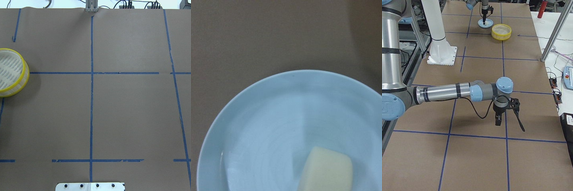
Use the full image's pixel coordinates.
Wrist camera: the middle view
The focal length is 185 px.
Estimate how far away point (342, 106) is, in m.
0.164
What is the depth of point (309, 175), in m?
0.137
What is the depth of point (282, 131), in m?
0.168
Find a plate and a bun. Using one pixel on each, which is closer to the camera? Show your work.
Plate: pixel (280, 111), depth ≈ 16.8 cm
Bun: pixel (328, 169), depth ≈ 13.8 cm
Comparison: 13.8 < 16.8
Answer: bun
